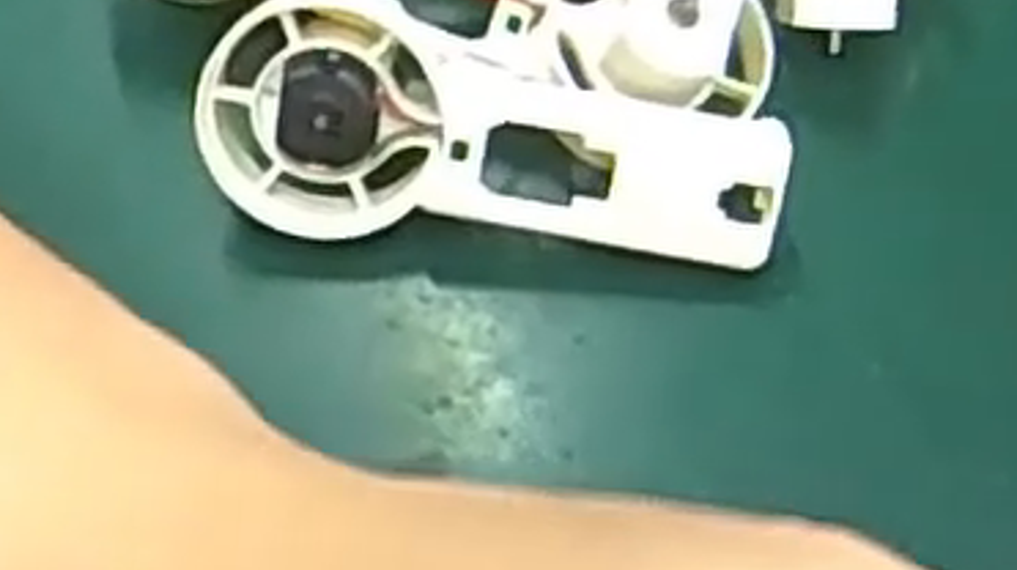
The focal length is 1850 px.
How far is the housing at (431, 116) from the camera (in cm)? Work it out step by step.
Opposite edges: (194, 109), (792, 150)
Actual size ≈ 9.8 cm
Size in the image = √((792 − 194)² + (150 − 109)²) = 599 px
Depth = focal length × actual size / size in the image = 1850 × 9.8 / 599 = 30.3 cm
